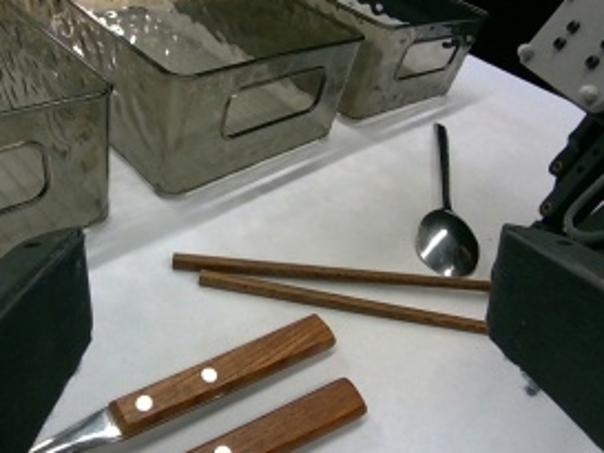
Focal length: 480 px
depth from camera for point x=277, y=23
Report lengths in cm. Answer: 35.6cm.
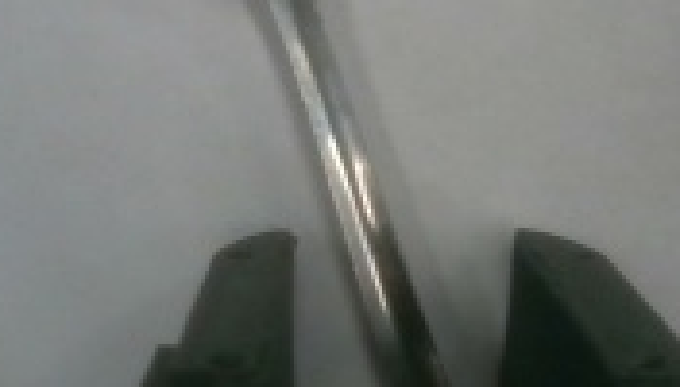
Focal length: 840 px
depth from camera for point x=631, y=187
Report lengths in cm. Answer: 10.9cm.
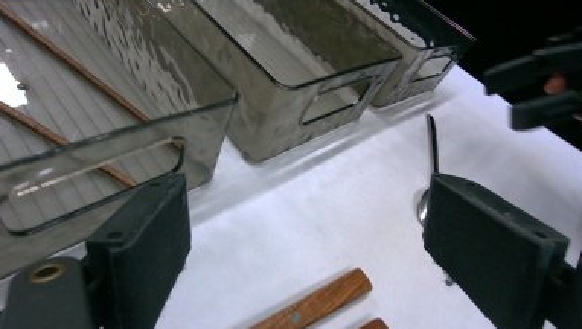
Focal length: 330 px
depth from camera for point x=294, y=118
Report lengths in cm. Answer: 23.4cm.
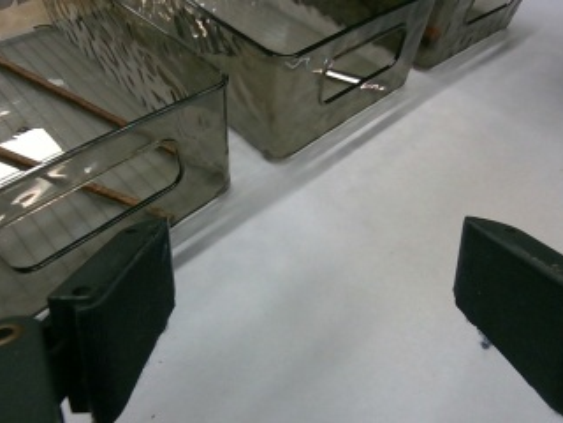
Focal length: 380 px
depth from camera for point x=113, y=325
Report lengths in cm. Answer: 6.6cm.
